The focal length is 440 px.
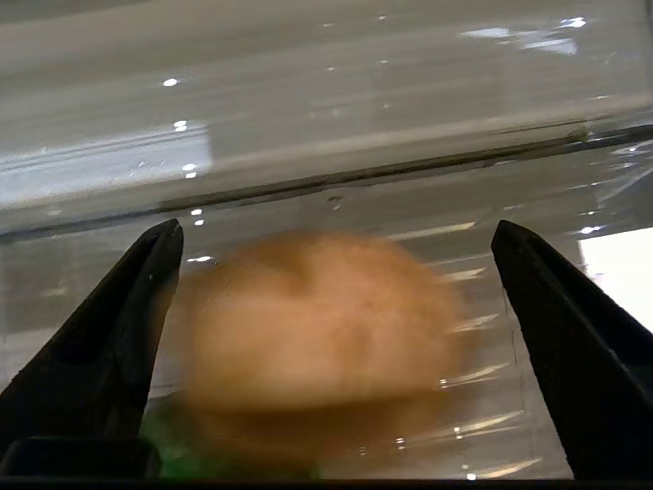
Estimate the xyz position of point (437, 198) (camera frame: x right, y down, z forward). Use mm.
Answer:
(68, -29, 278)

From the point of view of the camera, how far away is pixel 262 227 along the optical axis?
25.7 centimetres

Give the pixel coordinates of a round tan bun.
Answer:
(323, 327)

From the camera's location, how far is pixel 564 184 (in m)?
0.278

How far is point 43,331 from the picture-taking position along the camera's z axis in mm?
259

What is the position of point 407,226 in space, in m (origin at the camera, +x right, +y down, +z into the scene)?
(0.050, -0.012, 0.277)

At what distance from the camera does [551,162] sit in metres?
0.277

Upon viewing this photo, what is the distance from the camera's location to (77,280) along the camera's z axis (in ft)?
0.857

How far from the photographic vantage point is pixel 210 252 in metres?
0.268

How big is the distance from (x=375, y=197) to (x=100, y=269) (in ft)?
0.574

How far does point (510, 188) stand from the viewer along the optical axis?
277 mm

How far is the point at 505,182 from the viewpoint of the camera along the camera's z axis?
0.277m
